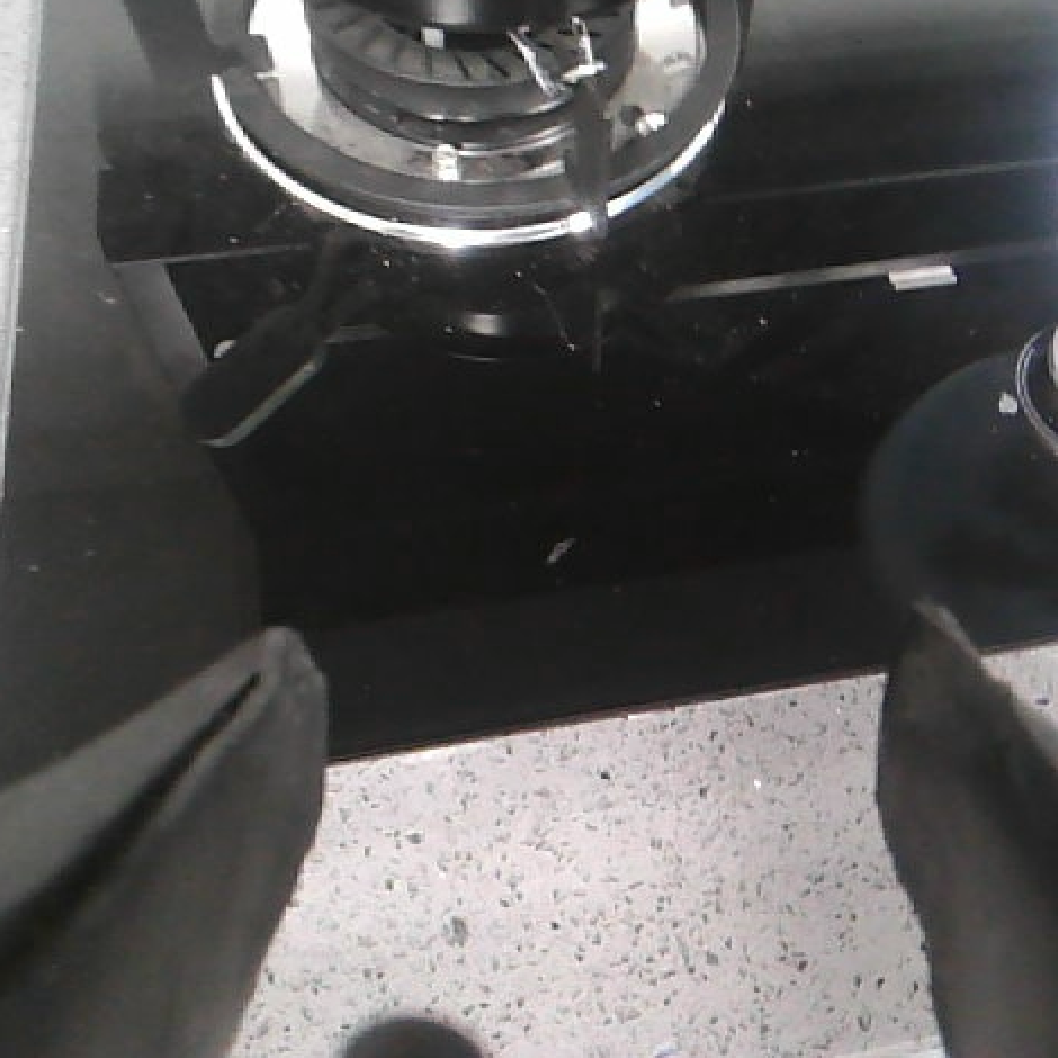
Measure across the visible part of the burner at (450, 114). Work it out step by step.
Actual span ≈ 16.2 cm
Edges: (221, 114), (719, 114)
Apparent span = 719 - 221 = 498 px
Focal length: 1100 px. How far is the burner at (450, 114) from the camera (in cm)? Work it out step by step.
Distance from the camera = focal length · actual span / apparent span = 1100 · 16.2 / 498 = 35.8 cm
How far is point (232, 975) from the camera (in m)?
0.093
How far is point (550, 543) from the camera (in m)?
0.298
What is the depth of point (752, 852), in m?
0.267
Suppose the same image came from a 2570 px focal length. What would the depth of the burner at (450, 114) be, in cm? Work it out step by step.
Distance from the camera = focal length · actual span / apparent span = 2570 · 16.2 / 498 = 83.6 cm
